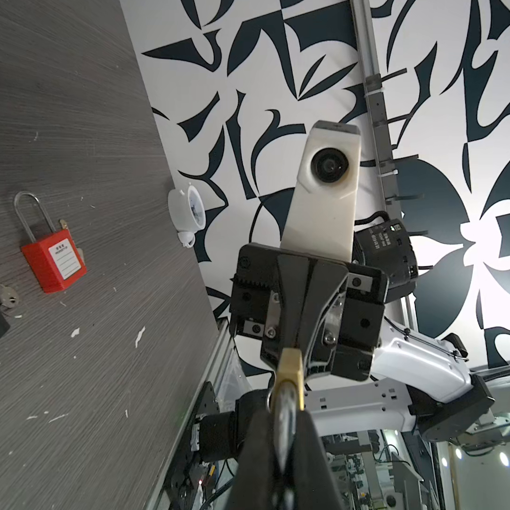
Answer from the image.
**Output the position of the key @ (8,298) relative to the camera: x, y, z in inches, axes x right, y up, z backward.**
(-8.6, -1.5, -10.1)

